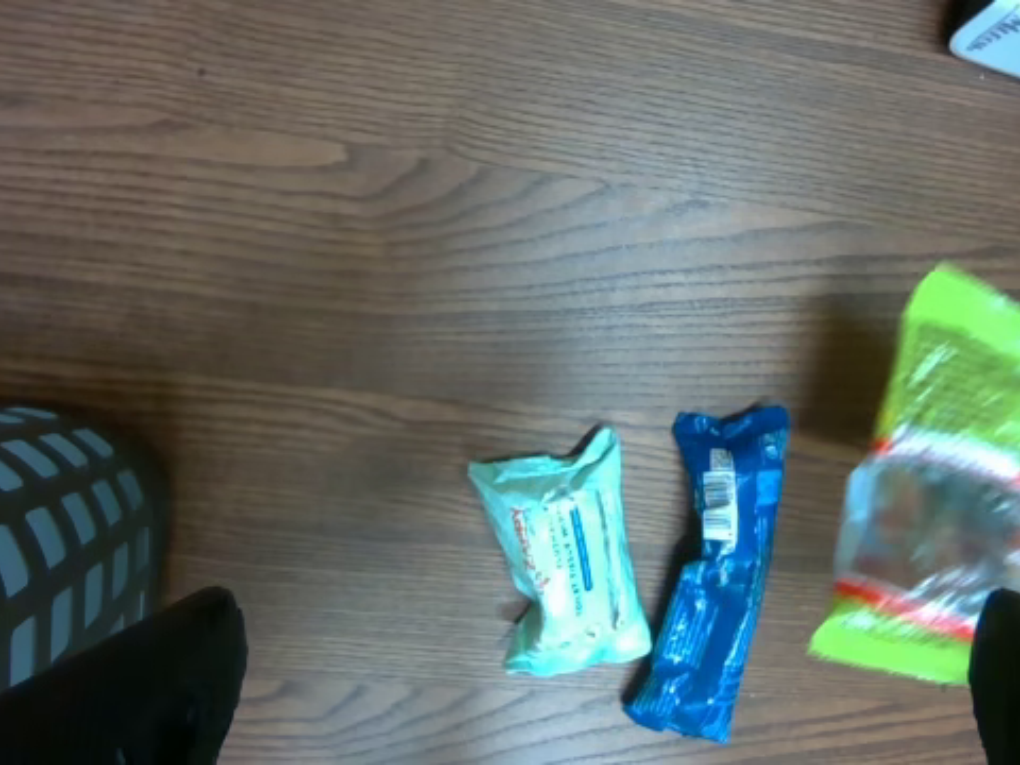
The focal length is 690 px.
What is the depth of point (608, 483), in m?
0.354
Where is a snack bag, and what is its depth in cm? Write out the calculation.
Location: (549, 496)
Opposite edges: (543, 458), (583, 667)
Span in the image = √((583 - 543)² + (667 - 458)²) = 213 px
True span ≈ 11.3 cm
Distance = focal length · true span / span in the image = 690 · 11.3 / 213 = 36.6 cm
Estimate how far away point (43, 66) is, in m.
0.317
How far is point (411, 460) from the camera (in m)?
0.364
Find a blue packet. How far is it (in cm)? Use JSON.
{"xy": [729, 447], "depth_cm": 36.4}
